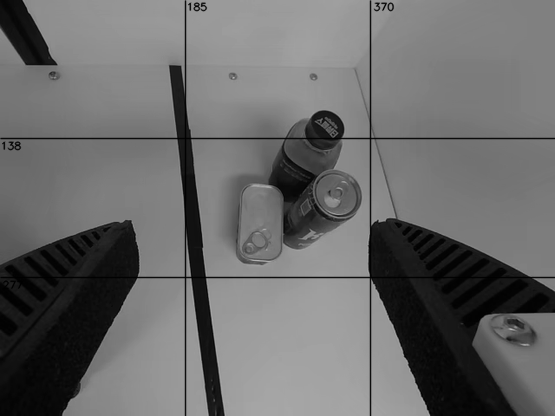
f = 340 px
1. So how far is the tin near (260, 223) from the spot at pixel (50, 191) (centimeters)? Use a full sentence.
The direct distance between the tin near (260, 223) and the spot at pixel (50, 191) works out to 27.1 centimeters.
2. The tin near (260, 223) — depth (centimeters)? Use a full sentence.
The camera depth at the tin near (260, 223) is 43.5 centimeters.
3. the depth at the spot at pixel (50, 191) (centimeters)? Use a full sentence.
The depth of the spot at pixel (50, 191) is 43.1 centimeters.
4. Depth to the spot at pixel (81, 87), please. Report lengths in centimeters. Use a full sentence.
The range from the camera to the spot at pixel (81, 87) is 48.5 centimeters.
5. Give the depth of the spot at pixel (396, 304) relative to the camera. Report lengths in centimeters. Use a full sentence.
The depth of the spot at pixel (396, 304) is 8.9 centimeters.
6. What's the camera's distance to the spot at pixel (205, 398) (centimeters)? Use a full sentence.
Along the camera's viewing axis, the spot at pixel (205, 398) is 39.8 centimeters out.
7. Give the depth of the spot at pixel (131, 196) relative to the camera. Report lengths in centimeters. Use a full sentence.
As far as I can tell, the spot at pixel (131, 196) is 45.3 centimeters from the camera.
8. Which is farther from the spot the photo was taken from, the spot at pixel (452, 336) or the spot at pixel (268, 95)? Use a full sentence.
Of the spot at pixel (452, 336) and the spot at pixel (268, 95), the one sitting further away is the spot at pixel (268, 95).
